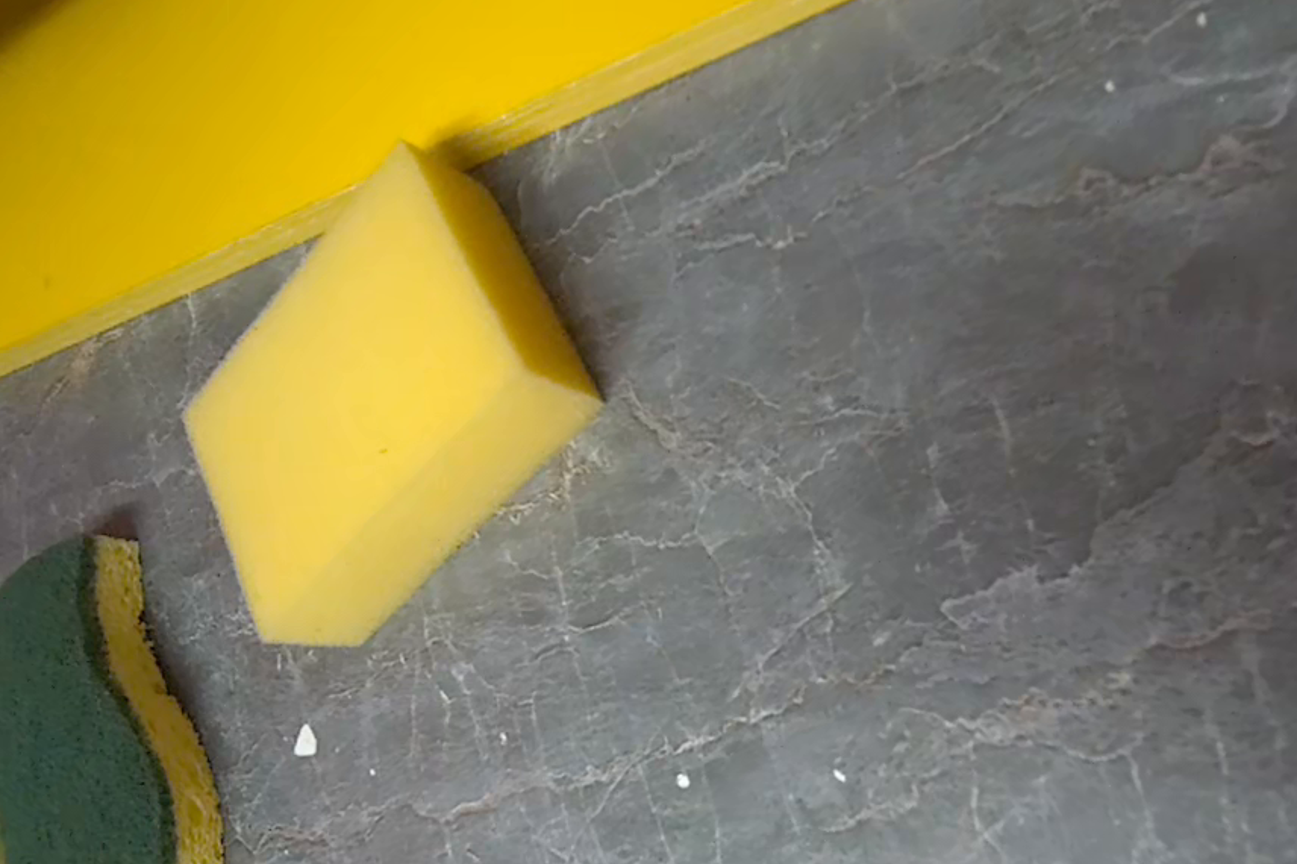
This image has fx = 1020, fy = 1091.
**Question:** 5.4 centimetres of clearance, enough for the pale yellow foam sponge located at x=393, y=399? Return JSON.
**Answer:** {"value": false}

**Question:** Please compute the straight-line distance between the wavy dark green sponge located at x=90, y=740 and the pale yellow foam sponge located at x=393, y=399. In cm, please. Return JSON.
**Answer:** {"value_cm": 14.9}

